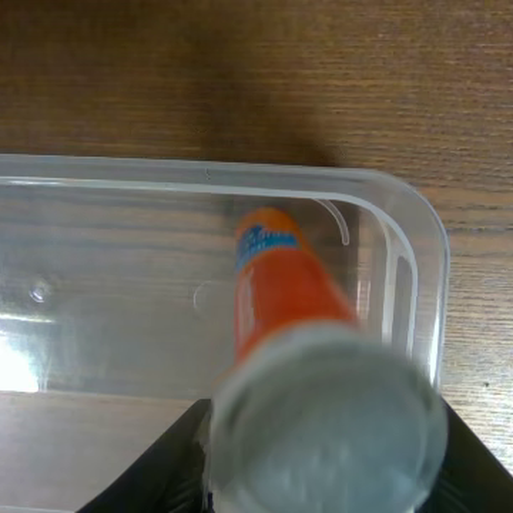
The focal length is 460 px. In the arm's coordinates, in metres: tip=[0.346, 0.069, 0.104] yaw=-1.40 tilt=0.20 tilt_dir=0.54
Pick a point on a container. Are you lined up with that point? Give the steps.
Container: at (40, 264)
Spot straight below the gripper: (318, 272)
Offset right in the picture ≈ -0.129 m
Offset up in the picture ≈ 0.001 m
Picture right, in the arm's axes = (cos(yaw), sin(yaw)) = (cos(-1.40), sin(-1.40)) = (0.170, -0.985)
Picture up, in the arm's axes = (-sin(yaw), cos(yaw)) = (0.985, 0.170)
Move = offset right * picture right + offset up * picture up = -0.129 * (0.170, -0.985) + 0.001 * (0.985, 0.170) = (-0.021, 0.127) m
New position = tip + move = (0.346, 0.069) + (-0.021, 0.127) = (0.325, 0.196) m
Distance to move = sqrt((-0.021)^2 + 0.127^2) = 0.129 m
Lined up (within 0.02 m)? 0.129 >= 0.02, so no
